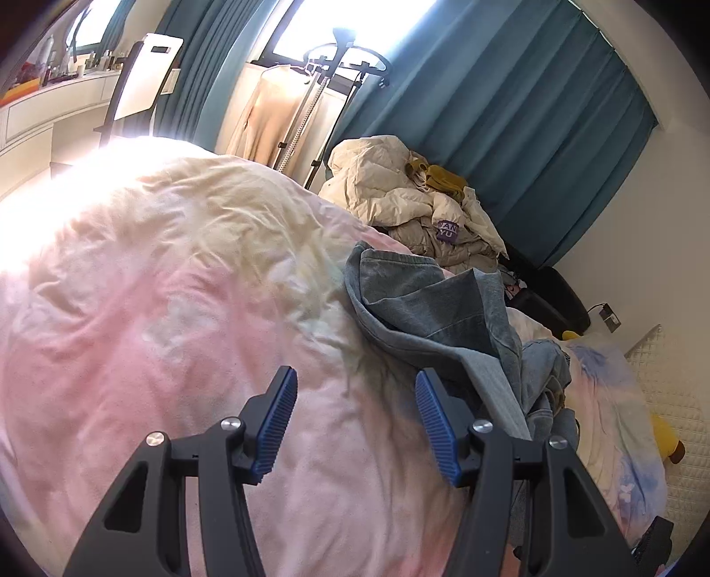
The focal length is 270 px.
The spot at pixel (560, 152) is at a depth of 108.0 cm.
The spot at pixel (306, 511) is at a depth of 16.7 cm.
The spot at pixel (360, 345) is at a depth of 33.4 cm.
The spot at pixel (411, 196) is at a depth of 98.9 cm.
The spot at pixel (377, 122) is at a depth of 112.5 cm.
The spot at pixel (260, 102) is at a depth of 83.3 cm.
